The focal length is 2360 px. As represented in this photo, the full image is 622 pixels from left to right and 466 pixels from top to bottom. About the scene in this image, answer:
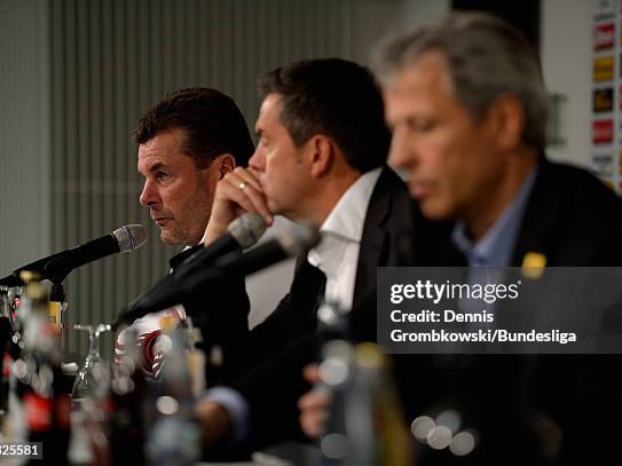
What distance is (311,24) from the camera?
13625 millimetres

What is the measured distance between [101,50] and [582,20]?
3.16 meters

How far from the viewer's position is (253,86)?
13.3 meters

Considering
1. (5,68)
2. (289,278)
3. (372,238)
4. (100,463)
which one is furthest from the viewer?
(5,68)

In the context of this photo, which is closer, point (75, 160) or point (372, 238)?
point (372, 238)

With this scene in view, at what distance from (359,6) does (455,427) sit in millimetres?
11454

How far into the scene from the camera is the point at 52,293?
16.4ft

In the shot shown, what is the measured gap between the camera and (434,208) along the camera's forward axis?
10.7 feet

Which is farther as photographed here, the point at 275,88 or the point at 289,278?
the point at 289,278

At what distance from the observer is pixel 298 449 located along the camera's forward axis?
3320 millimetres

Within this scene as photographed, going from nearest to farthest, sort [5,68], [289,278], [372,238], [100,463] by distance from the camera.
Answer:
[100,463] → [372,238] → [289,278] → [5,68]

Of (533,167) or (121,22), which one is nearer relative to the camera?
(533,167)

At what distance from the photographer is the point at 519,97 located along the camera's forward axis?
10.6ft

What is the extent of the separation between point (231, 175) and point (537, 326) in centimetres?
190

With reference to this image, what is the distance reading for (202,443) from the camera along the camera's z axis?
3.00m

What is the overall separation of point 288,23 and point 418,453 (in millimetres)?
11196

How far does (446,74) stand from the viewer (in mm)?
3166

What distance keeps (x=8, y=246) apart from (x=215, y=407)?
31.1ft

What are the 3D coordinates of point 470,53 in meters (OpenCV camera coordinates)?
(0.21, -0.24, 3.17)

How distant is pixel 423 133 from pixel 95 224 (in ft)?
32.8

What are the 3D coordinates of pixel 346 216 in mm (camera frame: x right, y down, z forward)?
(67, -30, 4453)

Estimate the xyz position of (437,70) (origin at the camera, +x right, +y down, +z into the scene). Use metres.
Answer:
(0.17, -0.22, 3.18)

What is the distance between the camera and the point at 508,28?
3193 mm
